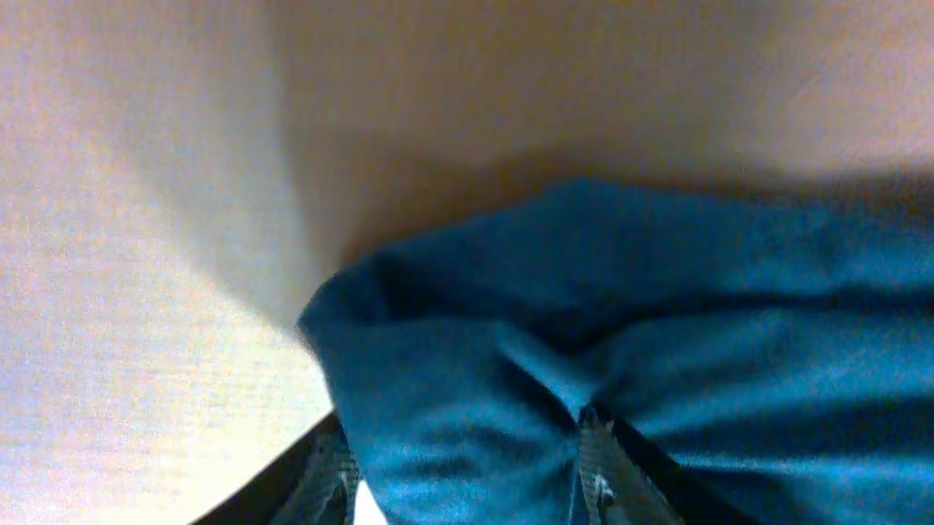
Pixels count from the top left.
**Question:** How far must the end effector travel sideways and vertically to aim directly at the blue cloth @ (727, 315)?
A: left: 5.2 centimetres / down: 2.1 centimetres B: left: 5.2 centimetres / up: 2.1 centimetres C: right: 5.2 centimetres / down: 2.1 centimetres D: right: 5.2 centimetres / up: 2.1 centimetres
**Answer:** D

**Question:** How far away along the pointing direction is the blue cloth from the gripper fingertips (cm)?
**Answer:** 1.0 centimetres

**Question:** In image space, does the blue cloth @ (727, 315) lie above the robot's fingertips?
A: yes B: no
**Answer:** A

